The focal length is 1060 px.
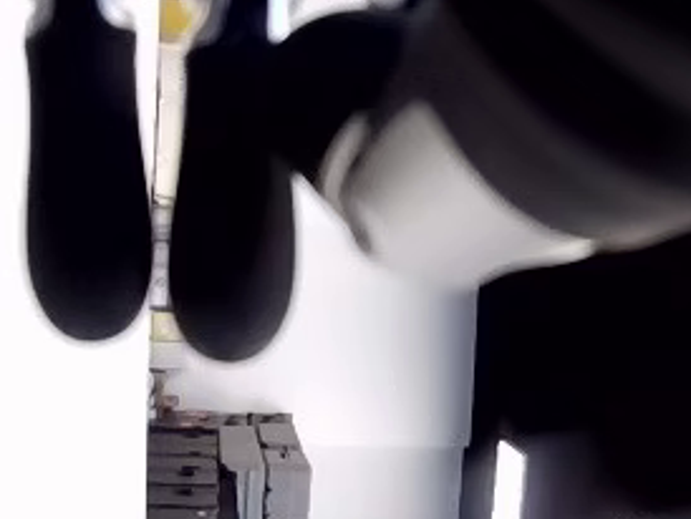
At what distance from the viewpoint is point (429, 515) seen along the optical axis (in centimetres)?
393.5

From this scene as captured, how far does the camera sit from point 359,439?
390.4cm

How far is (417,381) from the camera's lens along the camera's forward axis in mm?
3901

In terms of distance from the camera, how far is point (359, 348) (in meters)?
3.890

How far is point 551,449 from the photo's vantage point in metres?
3.702

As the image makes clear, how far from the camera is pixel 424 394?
3.904 metres

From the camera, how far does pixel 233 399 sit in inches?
153.14

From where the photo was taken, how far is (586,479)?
343.0 cm
